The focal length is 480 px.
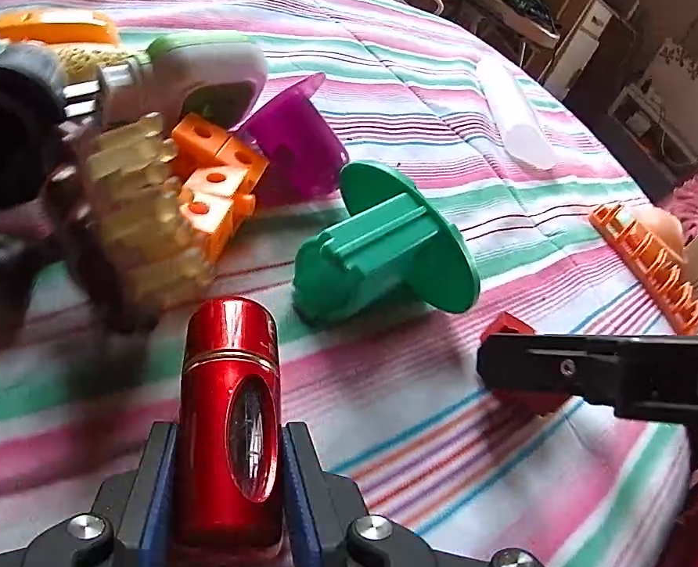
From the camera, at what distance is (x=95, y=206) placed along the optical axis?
0.324 feet

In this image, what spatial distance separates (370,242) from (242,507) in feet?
0.311

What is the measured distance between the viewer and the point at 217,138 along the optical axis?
0.594ft

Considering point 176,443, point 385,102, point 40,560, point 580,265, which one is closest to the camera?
point 40,560

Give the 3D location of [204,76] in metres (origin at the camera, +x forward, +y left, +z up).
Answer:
(0.180, 0.055, 0.087)

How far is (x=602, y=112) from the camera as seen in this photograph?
2128mm

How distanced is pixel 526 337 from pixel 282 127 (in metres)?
0.126

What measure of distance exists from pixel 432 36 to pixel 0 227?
0.500 metres

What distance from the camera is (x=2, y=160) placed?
132mm

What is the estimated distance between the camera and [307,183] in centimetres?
20.6

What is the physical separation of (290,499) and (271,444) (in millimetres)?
16

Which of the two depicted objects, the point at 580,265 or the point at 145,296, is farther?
the point at 580,265

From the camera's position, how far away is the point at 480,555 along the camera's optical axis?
0.138 metres

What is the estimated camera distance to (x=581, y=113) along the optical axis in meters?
2.183

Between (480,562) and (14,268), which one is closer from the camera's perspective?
(480,562)

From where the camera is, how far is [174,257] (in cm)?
11.6

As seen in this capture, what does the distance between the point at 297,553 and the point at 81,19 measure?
0.260m

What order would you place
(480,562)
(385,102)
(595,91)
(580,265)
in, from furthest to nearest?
(595,91)
(385,102)
(580,265)
(480,562)

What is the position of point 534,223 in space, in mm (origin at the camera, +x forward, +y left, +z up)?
(298, -123, 39)

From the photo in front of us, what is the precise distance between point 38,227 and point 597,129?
2.612 metres

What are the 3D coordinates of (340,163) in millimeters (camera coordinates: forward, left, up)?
(208, 3, 52)

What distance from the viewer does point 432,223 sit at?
0.593ft
